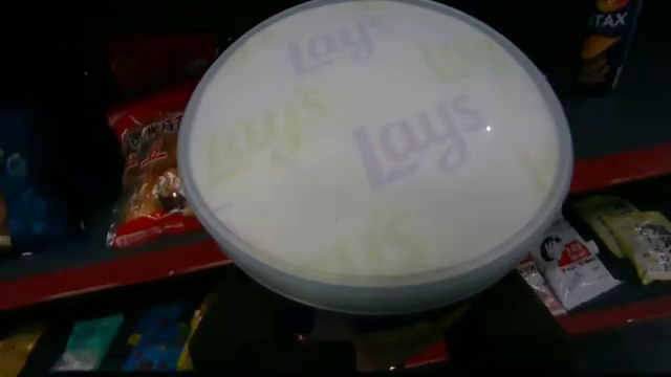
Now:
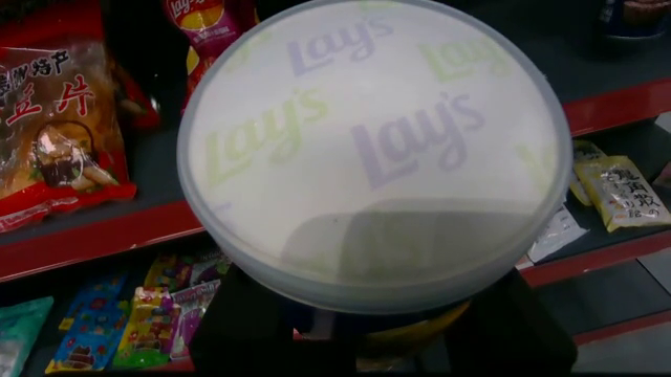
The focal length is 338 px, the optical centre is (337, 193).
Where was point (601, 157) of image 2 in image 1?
[633, 212]
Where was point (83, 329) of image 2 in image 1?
[148, 344]
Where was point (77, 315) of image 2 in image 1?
[143, 332]
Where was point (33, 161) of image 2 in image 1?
[156, 193]
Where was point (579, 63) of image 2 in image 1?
[589, 129]
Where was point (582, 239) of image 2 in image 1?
[617, 289]
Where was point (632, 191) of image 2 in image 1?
[667, 245]
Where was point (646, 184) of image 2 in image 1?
out of view
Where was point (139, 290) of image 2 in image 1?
[197, 313]
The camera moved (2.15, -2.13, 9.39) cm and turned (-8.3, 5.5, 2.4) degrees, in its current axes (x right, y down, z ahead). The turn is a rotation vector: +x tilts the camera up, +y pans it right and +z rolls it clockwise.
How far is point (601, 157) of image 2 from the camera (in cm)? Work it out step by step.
In image 1: (633, 212)
Lens distortion: small
Corrected for the turn = (633, 212) rotated by (8.3, -5.5, -2.4) degrees = (581, 152)
Parallax in x = 581 - 601 = -20 px
Pixels from centre = 581 - 337 = 244 px
Depth = (focal length * move right - pixels from centre * move ahead) / parallax = (338 * 2.15 - 244 * 9.39) / (-20) = (726.7 - 2291.16) / (-20) = -1564.46 / (-20) = 78.2 cm
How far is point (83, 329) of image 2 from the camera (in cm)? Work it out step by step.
In image 1: (148, 344)
Lens distortion: small
Corrected for the turn = (148, 344) rotated by (8.3, -5.5, -2.4) degrees = (121, 304)
Parallax in x = 121 - 83 = 38 px
Pixels from centre = 121 - 337 = -216 px
Depth = (focal length * move right - pixels from centre * move ahead) / parallax = (338 * 2.15 - (-216) * 9.39) / 38 = (726.7 - (-2028.24)) / 38 = 2754.94 / 38 = 72.5 cm
